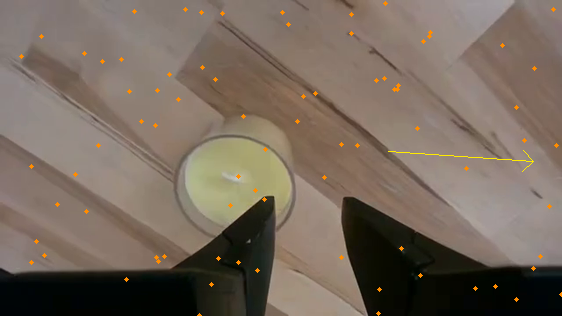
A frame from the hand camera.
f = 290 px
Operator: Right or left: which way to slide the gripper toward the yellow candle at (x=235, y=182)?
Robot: Left.
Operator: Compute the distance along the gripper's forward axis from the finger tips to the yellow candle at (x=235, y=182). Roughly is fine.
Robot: ~5 cm.
